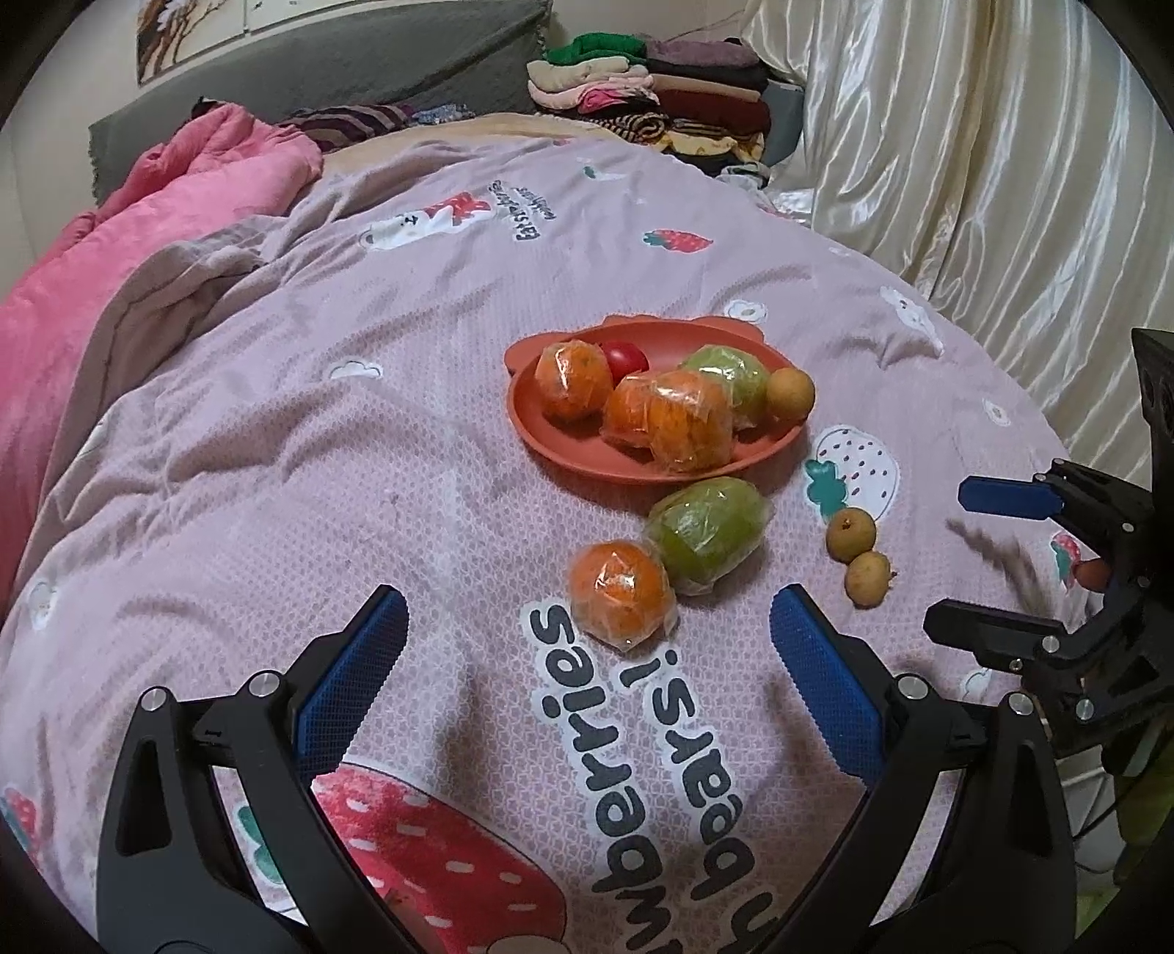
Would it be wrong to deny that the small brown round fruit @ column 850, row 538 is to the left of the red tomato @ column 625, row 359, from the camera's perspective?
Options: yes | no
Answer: no
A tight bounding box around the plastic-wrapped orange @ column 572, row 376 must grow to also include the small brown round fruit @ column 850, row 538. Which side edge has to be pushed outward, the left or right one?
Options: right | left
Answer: right
